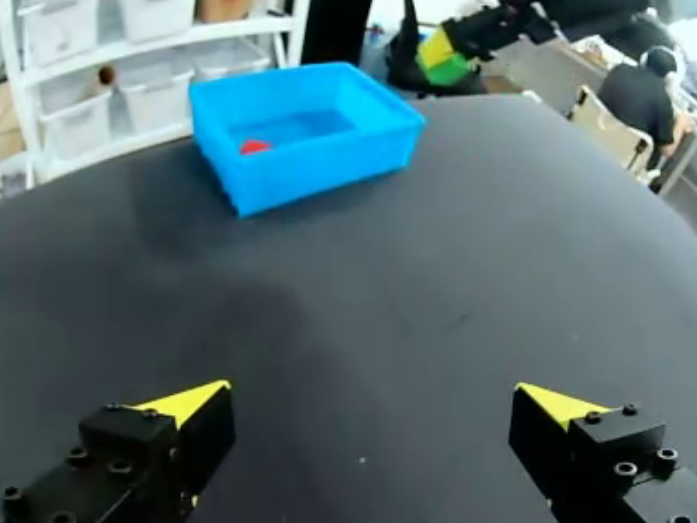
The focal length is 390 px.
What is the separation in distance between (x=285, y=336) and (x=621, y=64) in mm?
2254

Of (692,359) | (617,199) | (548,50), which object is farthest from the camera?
(548,50)

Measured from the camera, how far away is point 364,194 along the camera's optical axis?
1.367 feet

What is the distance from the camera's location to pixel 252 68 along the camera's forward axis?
1416 mm

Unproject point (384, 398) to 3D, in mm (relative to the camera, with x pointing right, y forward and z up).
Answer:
(25, 272, -102)

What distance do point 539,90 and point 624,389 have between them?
288.1cm

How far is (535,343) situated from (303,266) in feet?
0.742

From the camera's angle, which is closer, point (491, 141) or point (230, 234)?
point (230, 234)

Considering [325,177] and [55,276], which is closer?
[55,276]

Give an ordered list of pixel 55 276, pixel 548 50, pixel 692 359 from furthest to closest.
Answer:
pixel 548 50 → pixel 692 359 → pixel 55 276

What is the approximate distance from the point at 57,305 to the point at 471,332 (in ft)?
1.199

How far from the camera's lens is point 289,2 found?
1515 millimetres

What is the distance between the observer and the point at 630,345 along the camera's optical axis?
1.116 ft

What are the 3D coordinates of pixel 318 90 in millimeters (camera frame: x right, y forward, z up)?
(-43, 485, 232)

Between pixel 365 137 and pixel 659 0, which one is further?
pixel 365 137

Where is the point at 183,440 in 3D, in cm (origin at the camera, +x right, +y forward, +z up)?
(-3.9, 7.8, -4.2)

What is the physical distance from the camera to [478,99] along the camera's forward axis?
27.00 inches

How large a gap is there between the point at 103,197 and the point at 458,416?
0.400m

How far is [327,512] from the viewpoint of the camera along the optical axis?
0.695 feet

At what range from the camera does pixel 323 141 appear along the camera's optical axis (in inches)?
13.80

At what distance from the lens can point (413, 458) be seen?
0.245 m

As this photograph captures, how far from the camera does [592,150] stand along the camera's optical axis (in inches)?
25.59
